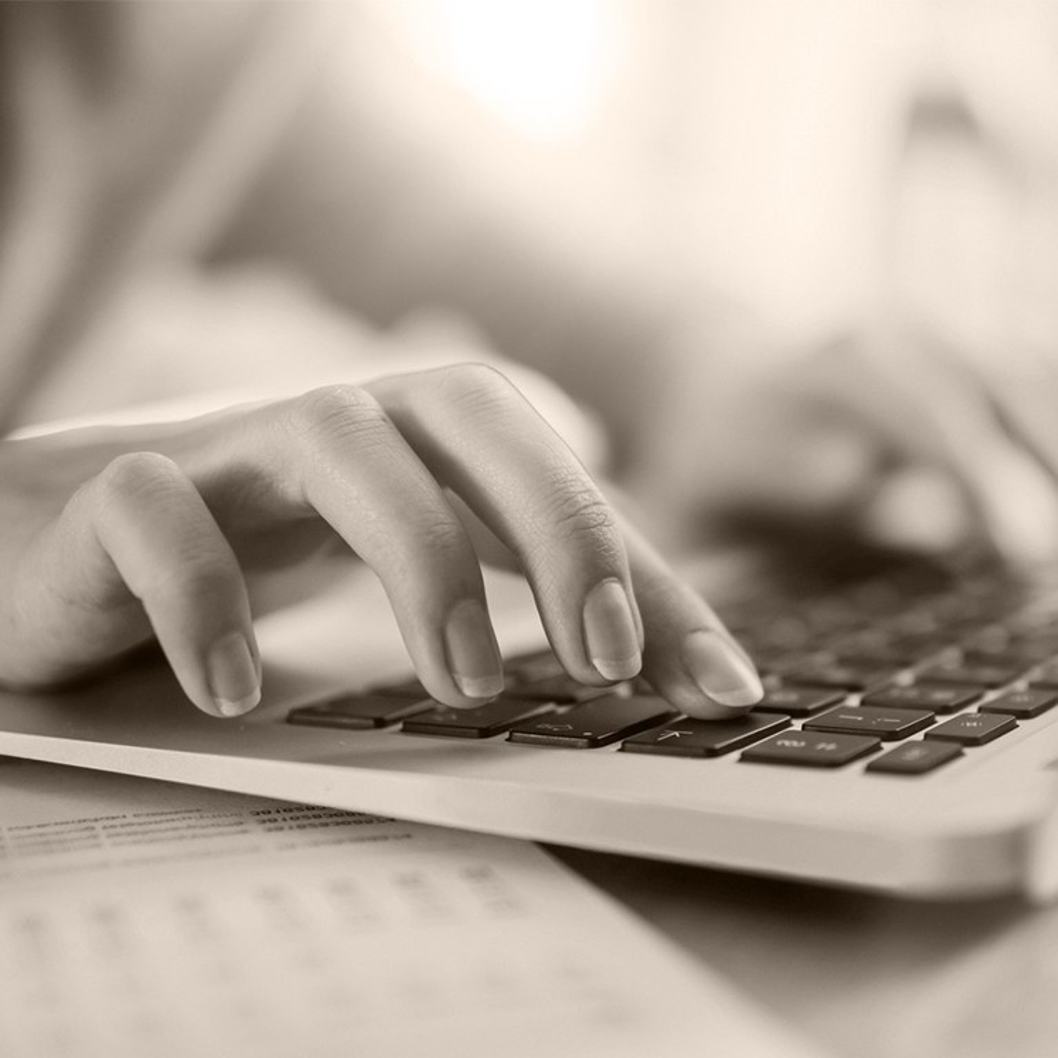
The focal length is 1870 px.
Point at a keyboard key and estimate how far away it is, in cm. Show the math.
Location: (705, 735)
Edges: (621, 748), (789, 723)
Apparent size = √((789 − 621)² + (748 − 723)²) = 170 px
Actual size ≈ 2.5 cm
Depth = focal length × actual size ÷ apparent size = 1870 × 2.5 ÷ 170 = 27.5 cm
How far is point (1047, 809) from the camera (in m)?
0.23
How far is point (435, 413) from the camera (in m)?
0.31
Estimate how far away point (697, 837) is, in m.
0.24
